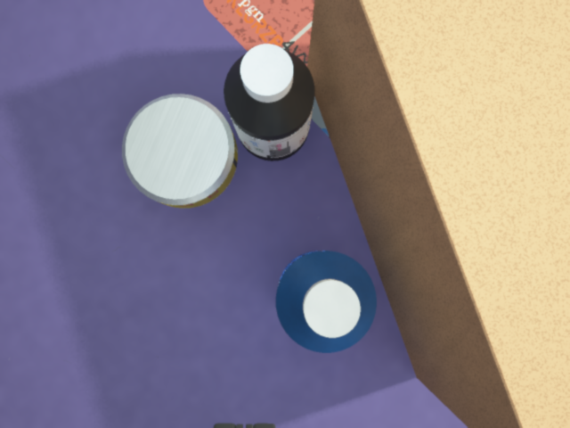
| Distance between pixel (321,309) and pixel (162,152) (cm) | 18.0 |
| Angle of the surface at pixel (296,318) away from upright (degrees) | 35 |
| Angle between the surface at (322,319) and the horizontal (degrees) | 0 |
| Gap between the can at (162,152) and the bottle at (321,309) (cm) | 7.8 |
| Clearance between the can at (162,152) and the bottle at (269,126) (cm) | 0.3 |
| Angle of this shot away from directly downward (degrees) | 5 |
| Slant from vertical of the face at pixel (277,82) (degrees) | 90 |
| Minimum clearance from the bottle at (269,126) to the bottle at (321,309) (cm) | 7.7 |
